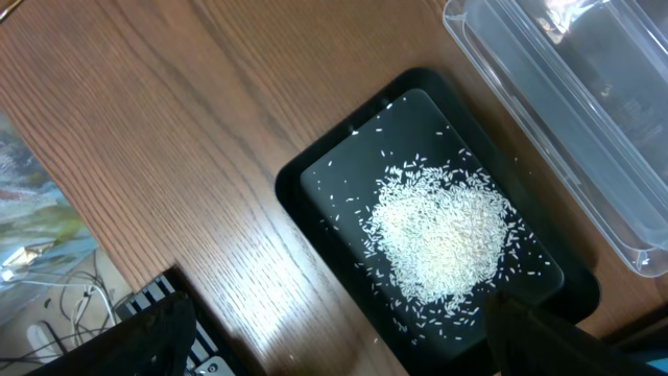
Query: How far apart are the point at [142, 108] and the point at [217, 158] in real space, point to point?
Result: About 10.6 centimeters.
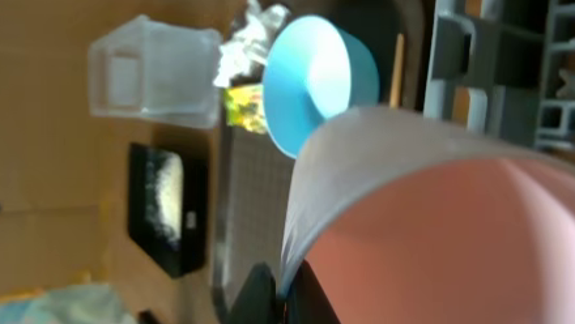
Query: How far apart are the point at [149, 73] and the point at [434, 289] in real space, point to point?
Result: About 49.2 centimeters.
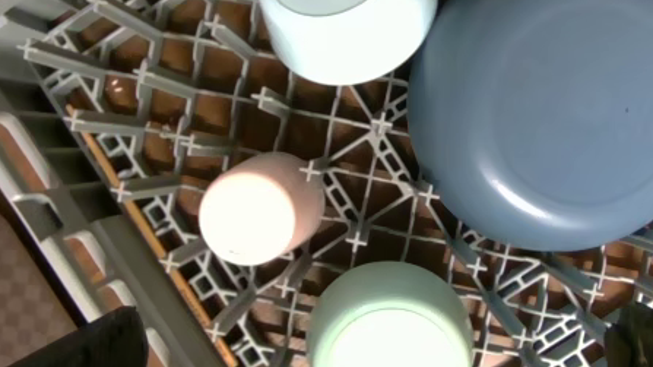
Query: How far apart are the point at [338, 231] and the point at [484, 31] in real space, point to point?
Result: About 18.8 centimeters.
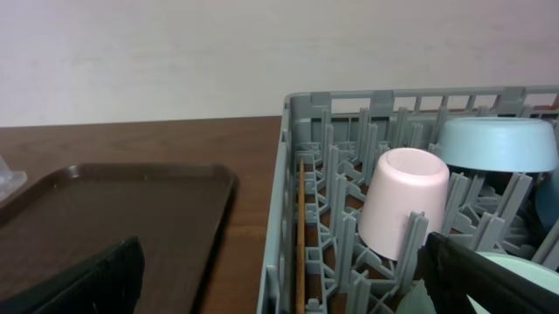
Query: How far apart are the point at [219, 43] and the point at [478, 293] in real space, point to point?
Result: About 56.1 centimeters.
